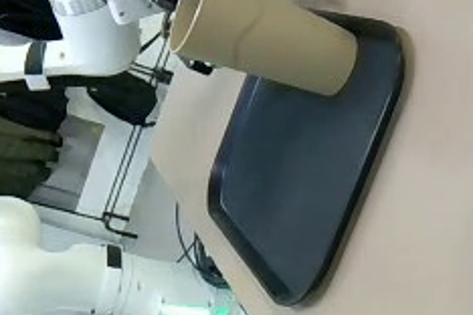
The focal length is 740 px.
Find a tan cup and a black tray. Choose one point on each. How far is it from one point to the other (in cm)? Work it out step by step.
Tan cup: at (237, 23), depth ≈ 60.5 cm
Black tray: at (300, 152), depth ≈ 71.5 cm
Offset in the image plane ≈ 12.0 cm
Depth offset = 71.5 - 60.5 = 11.0 cm
Total distance = √(offset in the image plane² + depth offset²) = √(12.0² + 11.0²) = 16.3 cm
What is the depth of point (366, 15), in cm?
66.4
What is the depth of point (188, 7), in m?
0.66
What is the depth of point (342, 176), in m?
0.62
